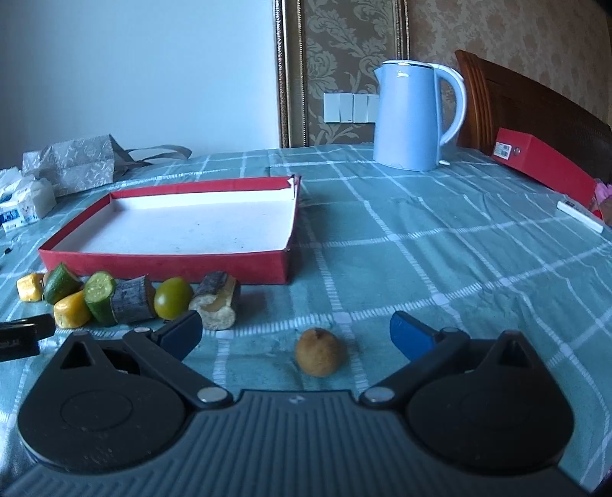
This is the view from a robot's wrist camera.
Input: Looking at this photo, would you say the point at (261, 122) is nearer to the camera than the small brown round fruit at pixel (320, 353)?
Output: no
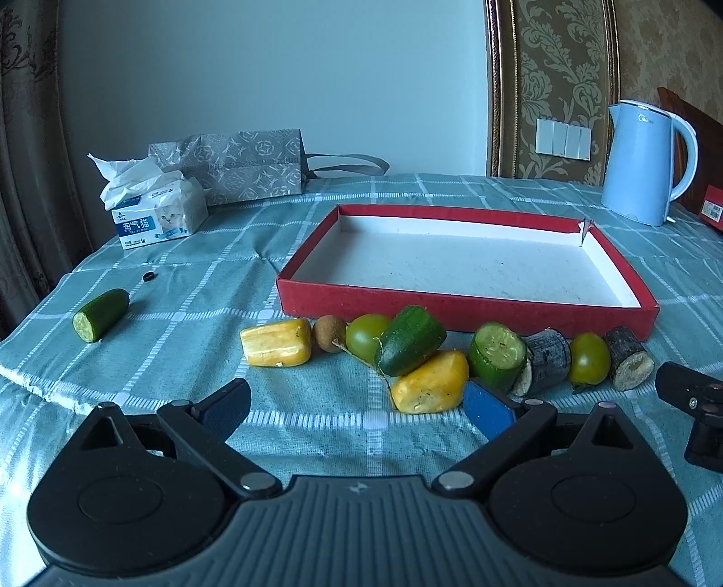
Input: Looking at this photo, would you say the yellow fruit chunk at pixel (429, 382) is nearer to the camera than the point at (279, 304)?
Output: yes
